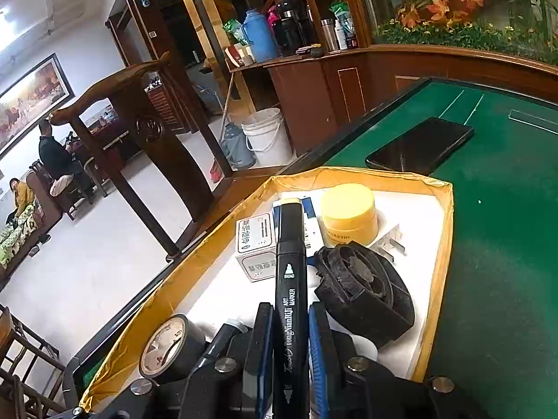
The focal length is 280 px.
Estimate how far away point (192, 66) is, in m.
3.478
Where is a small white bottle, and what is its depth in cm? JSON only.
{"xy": [338, 26], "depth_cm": 111.3}
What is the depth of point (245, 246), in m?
0.215
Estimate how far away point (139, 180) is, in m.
2.775
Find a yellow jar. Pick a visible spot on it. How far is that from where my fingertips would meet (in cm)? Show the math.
Where the fingertips would meet: pixel (293, 314), depth ≈ 12.9 cm
Yellow jar: pixel (349, 214), depth ≈ 18.1 cm
Forward = object depth − fingertip depth = 18.1 − 12.9 = 5.2 cm
Right of the fingertips ≈ 3.7 cm
Down from the fingertips ≈ -5.2 cm
Total distance = √(forward² + right² + down²) = √(5.2² + 3.7² + (-5.2)²) = 8.2 cm
